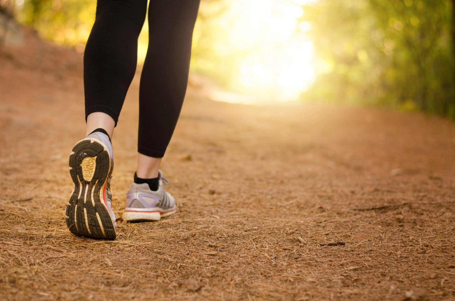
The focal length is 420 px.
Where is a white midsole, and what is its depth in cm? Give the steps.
Location: (146, 214)
Opposite edges: (123, 214), (174, 212)
Apparent size = sqrt((174 - 123)^2 + (214 - 212)^2) = 51 px
Real size: about 11.8 cm
Distance = focal length * real size / apparent size = 420 * 11.8 / 51 = 97.2 cm
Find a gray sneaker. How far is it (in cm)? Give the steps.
Location: (91, 188)
Opposite edges: (91, 237), (92, 133)
Apparent size = sqrt((92 - 91)^2 + (237 - 133)^2) = 104 px
Real size: about 20.0 cm
Distance = focal length * real size / apparent size = 420 * 20.0 / 104 = 80.8 cm
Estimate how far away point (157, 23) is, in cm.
93.2
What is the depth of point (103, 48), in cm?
88.4
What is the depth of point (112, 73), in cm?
88.2
